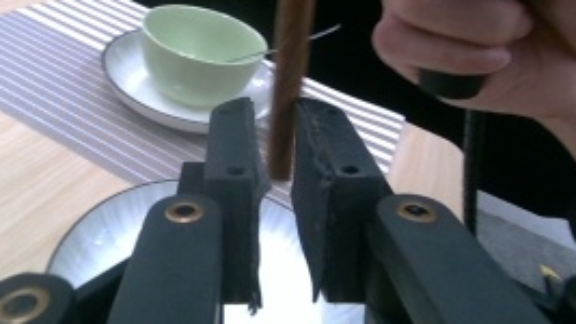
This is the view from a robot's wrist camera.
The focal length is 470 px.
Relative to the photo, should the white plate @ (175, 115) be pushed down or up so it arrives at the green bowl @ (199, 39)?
up
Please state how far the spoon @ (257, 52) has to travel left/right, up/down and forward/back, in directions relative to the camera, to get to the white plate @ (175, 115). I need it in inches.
2.9 left, 2.4 down, 2.4 back
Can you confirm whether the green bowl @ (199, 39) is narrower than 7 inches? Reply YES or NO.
YES
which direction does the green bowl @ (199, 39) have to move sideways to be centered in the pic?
right
